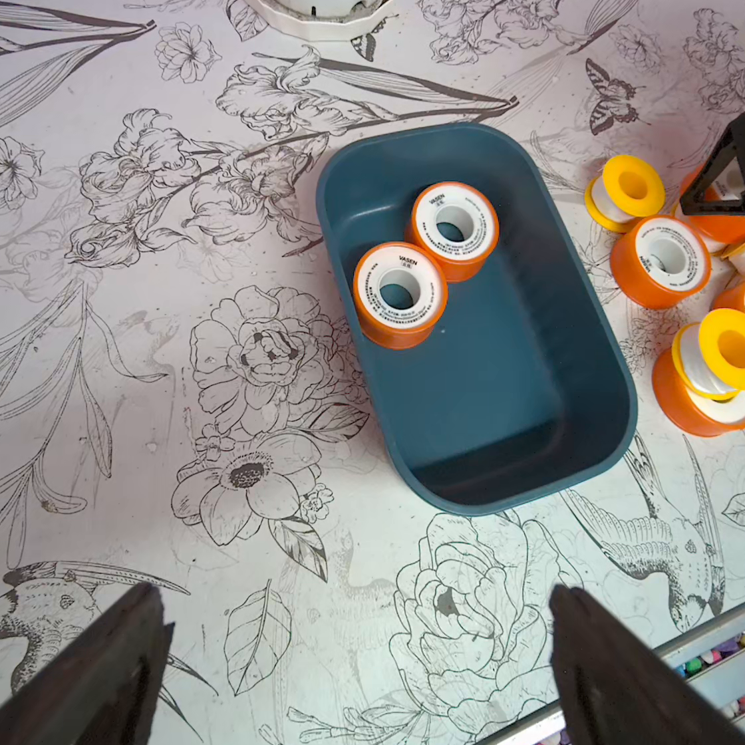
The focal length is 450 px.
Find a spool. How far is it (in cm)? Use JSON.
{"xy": [393, 267], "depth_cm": 33.4}
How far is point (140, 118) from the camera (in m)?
0.380
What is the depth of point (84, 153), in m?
0.364
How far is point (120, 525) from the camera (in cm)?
28.7
